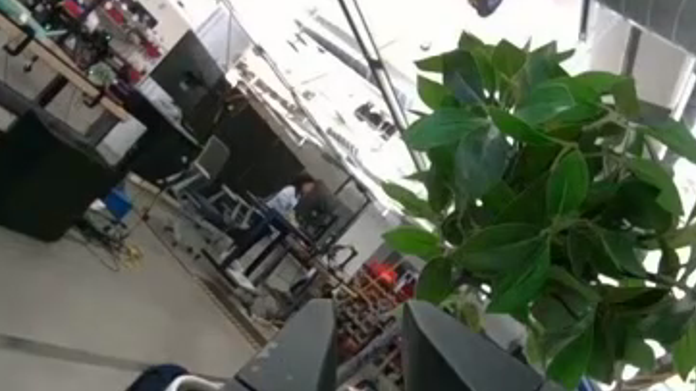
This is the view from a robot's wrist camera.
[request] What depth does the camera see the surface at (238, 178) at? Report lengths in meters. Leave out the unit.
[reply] 4.614
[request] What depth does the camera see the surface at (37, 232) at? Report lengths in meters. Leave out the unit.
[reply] 3.380
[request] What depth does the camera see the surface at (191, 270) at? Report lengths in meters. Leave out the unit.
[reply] 4.869
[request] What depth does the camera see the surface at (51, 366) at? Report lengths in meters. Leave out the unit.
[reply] 2.486
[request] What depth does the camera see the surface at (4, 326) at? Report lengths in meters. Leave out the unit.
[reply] 2.466
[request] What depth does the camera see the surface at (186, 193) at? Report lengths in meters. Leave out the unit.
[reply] 4.671
